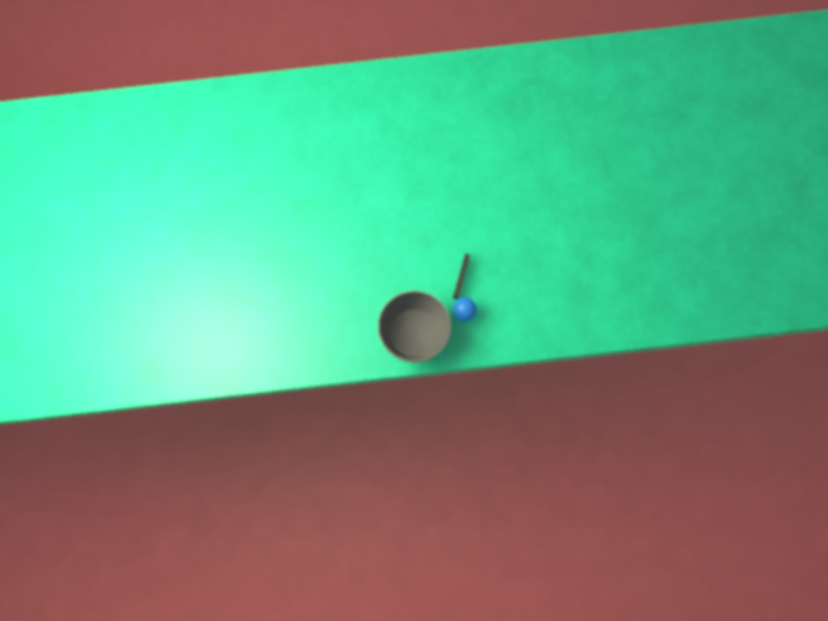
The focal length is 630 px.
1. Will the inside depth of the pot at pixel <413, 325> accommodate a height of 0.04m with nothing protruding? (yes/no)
yes
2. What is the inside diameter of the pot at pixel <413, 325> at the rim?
roughly 0.11m
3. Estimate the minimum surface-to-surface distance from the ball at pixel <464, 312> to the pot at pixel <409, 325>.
roughly 0.02m
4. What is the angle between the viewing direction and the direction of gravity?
roughly 14 deg
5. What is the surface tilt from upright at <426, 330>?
roughly 90 deg
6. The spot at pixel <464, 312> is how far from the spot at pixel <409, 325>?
roughly 0.10m
